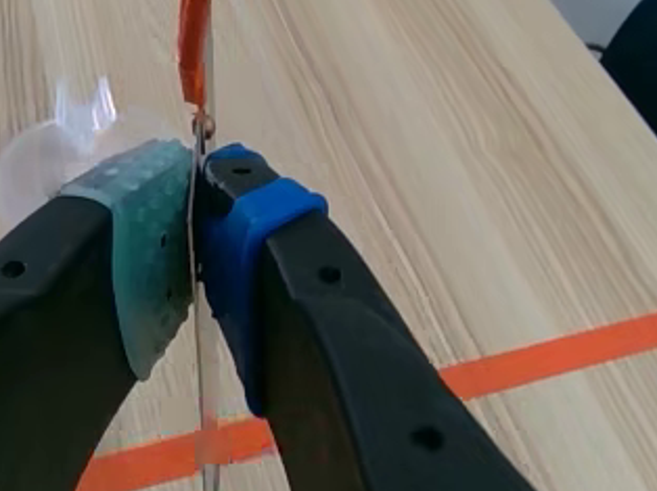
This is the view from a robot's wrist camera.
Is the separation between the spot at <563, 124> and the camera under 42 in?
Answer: yes
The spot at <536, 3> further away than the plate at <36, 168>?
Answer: yes
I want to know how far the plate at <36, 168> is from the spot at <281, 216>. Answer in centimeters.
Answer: ~42.7 cm
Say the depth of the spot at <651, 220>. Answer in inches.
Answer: Around 21.3 in.
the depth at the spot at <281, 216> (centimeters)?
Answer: Around 10.0 cm.
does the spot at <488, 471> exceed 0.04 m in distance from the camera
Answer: yes
